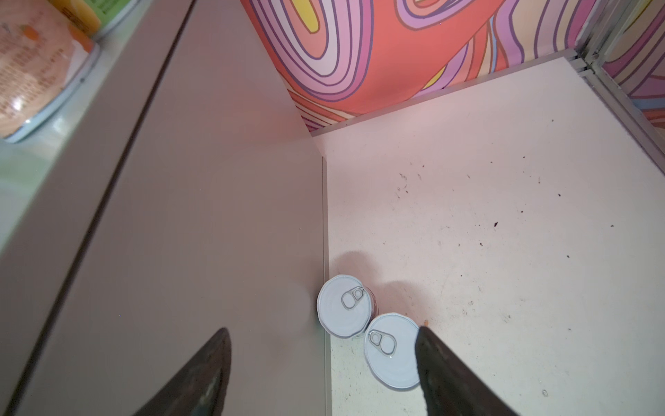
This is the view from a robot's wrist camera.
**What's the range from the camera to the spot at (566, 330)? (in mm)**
270 mm

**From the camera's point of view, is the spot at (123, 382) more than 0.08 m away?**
yep

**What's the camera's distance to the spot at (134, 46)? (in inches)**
5.3 in

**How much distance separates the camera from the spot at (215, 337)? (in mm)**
86 mm

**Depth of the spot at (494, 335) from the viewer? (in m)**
0.290 m

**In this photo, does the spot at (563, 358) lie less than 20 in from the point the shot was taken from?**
yep

